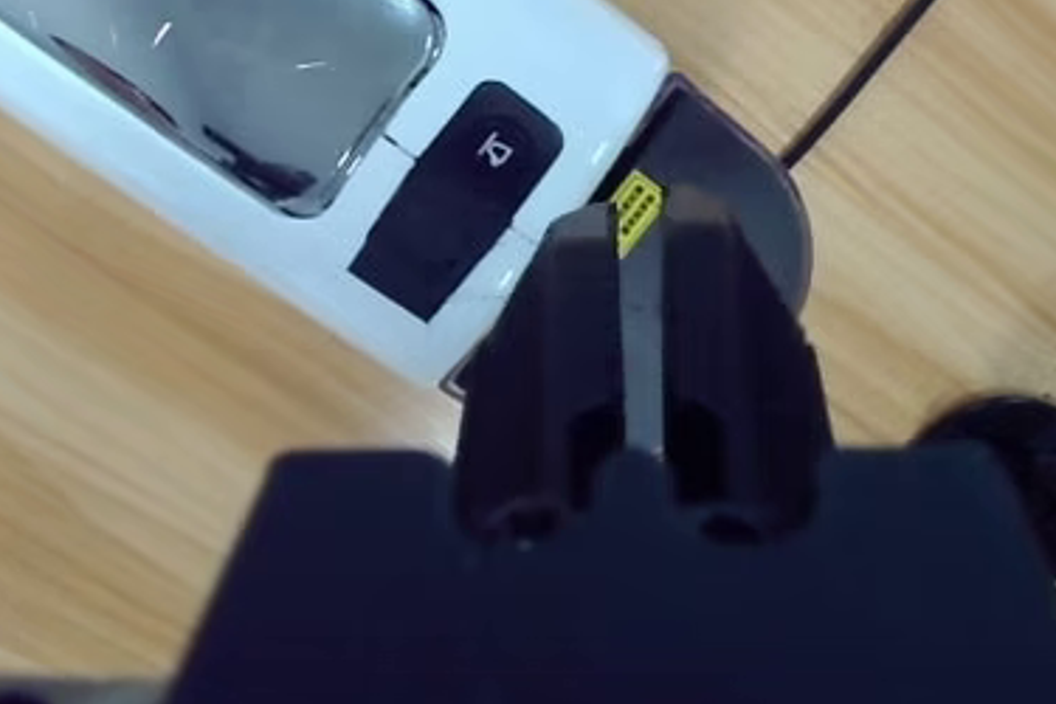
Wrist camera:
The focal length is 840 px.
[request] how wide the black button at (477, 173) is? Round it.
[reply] 0.02 m
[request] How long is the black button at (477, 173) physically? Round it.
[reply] 0.05 m
